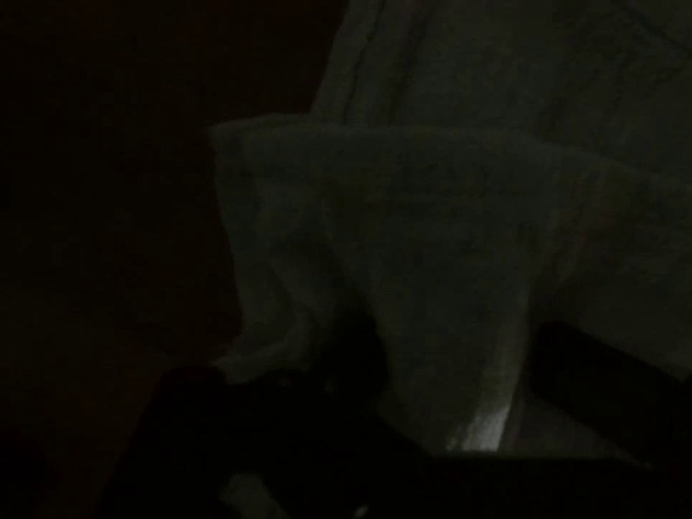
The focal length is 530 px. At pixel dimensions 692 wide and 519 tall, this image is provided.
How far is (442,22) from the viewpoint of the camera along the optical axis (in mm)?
130

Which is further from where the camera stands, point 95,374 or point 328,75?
point 95,374

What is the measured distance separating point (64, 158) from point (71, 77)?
0.072 feet

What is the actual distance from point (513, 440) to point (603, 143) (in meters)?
0.081

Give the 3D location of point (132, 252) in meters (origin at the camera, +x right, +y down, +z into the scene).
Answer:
(-0.062, -0.002, 0.154)

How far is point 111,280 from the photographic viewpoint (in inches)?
6.16

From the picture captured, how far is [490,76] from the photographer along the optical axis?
130mm

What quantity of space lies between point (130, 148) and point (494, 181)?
0.098m

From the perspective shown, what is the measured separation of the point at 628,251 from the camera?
0.132 metres

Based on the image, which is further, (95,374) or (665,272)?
(95,374)

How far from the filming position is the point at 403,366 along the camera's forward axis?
0.438ft

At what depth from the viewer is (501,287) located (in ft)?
0.425

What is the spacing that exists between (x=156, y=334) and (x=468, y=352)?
0.092 m

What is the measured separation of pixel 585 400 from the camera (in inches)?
5.48

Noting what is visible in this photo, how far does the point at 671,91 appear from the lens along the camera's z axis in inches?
5.03

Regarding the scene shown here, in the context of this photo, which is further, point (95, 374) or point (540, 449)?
point (95, 374)

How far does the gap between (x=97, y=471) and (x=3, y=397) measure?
37 millimetres

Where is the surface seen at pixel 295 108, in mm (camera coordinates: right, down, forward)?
(-13, -40, 142)

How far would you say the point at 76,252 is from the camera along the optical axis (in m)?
0.155

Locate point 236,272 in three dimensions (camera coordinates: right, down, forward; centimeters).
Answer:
(-3.0, 0.3, 14.7)

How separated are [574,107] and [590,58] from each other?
0.040 ft
